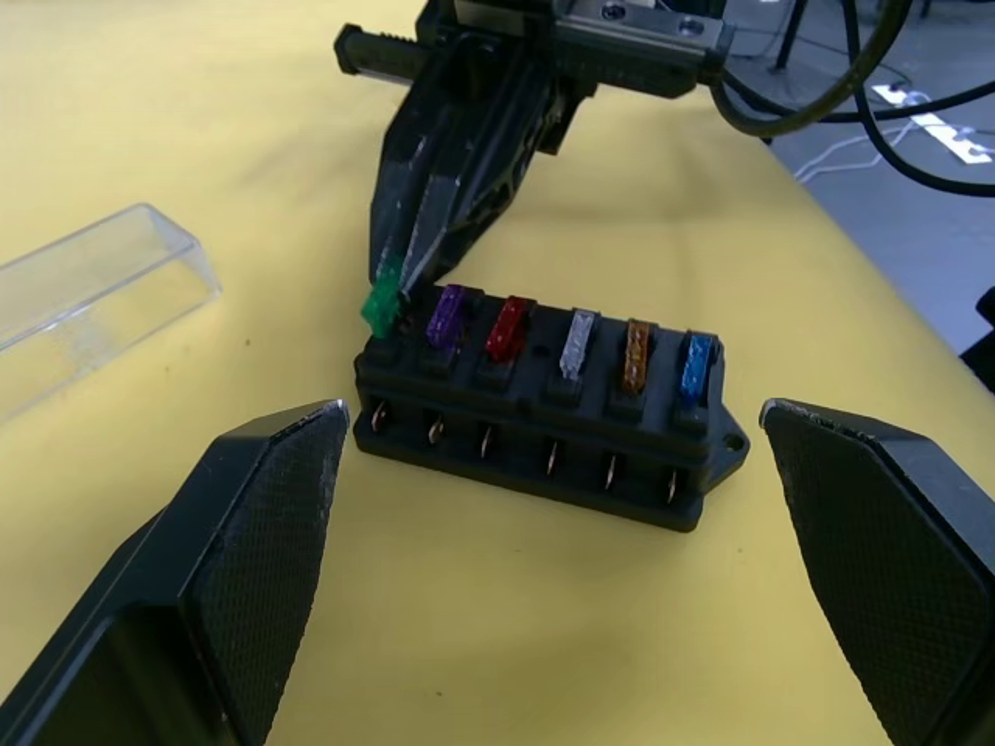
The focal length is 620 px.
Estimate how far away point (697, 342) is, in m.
0.149
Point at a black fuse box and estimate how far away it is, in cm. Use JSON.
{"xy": [513, 426], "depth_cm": 14.7}
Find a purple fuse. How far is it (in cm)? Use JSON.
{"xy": [443, 333], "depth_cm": 14.8}
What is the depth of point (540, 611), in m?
0.137
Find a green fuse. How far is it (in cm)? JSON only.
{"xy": [381, 310], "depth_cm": 14.4}
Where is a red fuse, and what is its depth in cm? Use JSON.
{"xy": [506, 341], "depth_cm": 14.8}
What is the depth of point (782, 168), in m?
0.260
